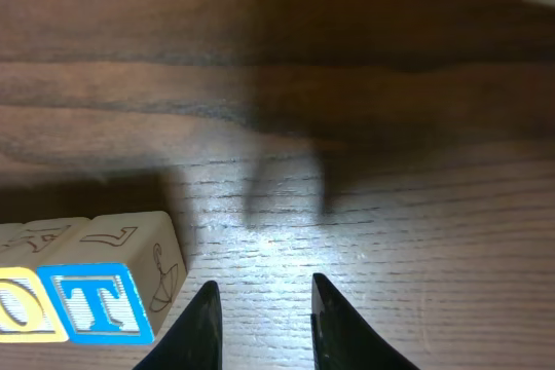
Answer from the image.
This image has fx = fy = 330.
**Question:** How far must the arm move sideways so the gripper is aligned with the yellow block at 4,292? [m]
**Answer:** Left: 0.077 meters

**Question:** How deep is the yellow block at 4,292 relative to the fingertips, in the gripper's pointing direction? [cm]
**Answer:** 0.6 centimeters

